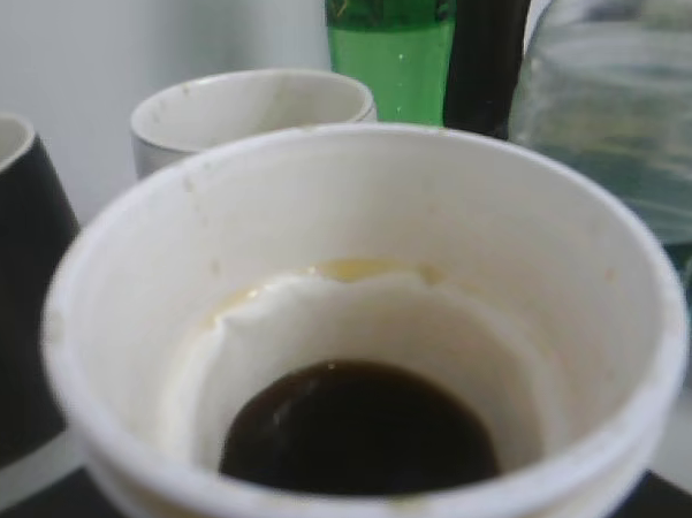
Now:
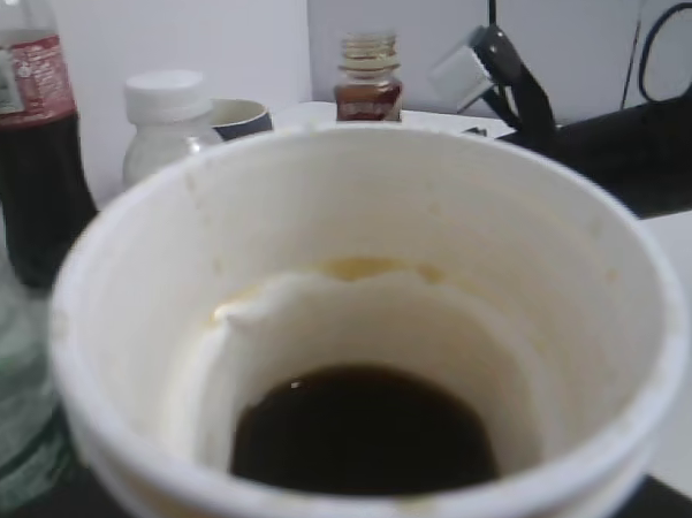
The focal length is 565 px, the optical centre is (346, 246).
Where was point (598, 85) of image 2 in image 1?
out of view
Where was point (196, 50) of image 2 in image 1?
out of view
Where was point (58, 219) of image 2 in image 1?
[495, 74]
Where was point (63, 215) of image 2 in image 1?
[501, 71]
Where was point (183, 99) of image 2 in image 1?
out of view
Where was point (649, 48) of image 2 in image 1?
out of view
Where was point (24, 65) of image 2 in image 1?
out of view
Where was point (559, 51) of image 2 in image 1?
out of view
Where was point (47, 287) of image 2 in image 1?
hidden
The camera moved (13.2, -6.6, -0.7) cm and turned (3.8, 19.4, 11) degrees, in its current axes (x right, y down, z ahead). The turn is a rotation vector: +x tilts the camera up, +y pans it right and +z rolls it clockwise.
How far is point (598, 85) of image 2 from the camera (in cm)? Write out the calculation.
In image 1: out of view, so can't triangulate
Estimated depth ≈ 62.1 cm
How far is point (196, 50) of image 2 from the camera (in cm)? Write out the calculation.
In image 1: out of view, so can't triangulate
Estimated depth ≈ 58.0 cm
